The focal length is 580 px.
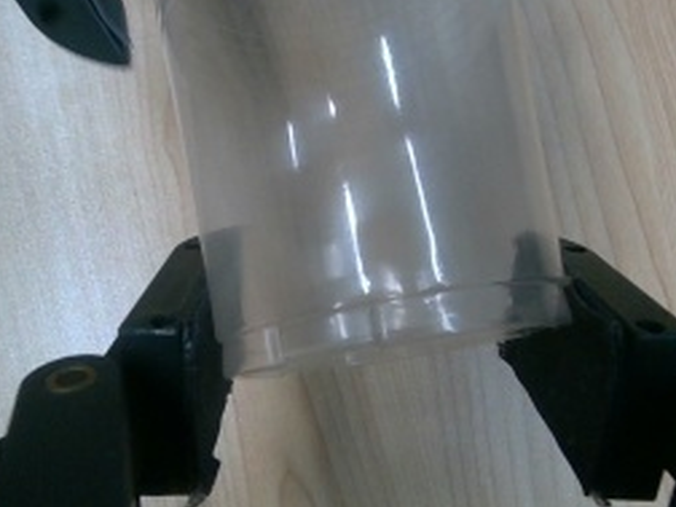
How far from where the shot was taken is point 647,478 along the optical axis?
7.8 cm

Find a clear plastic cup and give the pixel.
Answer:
[355, 154]

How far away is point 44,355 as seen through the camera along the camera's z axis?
0.157 metres

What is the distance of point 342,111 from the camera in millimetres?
77

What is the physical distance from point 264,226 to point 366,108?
0.021 metres

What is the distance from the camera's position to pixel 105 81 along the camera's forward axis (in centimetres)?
15.7

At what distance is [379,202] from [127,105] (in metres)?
0.109

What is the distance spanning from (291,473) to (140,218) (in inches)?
3.33

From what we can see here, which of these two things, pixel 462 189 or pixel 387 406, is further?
pixel 387 406

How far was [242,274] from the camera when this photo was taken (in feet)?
0.257

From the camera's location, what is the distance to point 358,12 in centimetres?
7.8

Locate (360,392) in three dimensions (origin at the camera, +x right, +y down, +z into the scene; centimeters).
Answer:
(0.6, 4.1, 17.0)

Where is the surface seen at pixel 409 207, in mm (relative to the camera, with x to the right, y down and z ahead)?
(9, -6, 76)

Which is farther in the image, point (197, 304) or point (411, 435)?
point (411, 435)

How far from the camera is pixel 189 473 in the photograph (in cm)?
7.5

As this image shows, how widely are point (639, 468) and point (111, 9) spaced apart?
0.316 ft

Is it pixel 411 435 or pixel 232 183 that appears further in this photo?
pixel 411 435

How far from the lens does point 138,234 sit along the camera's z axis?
0.523 feet
